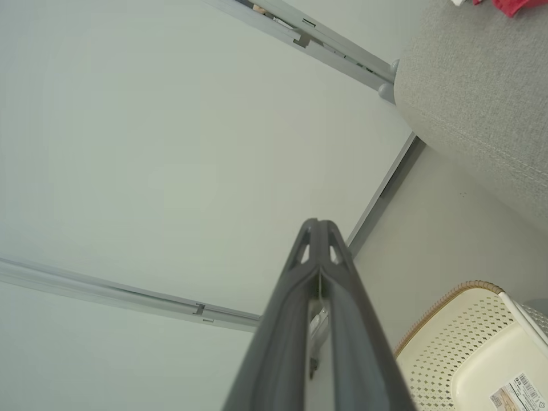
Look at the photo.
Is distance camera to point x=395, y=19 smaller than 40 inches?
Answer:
yes
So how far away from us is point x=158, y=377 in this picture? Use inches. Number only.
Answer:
38
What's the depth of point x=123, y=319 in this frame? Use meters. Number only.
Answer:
0.94
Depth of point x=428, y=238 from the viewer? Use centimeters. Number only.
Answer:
69
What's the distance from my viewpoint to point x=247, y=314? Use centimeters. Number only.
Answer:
114
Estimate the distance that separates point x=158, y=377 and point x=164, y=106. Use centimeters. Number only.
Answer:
87
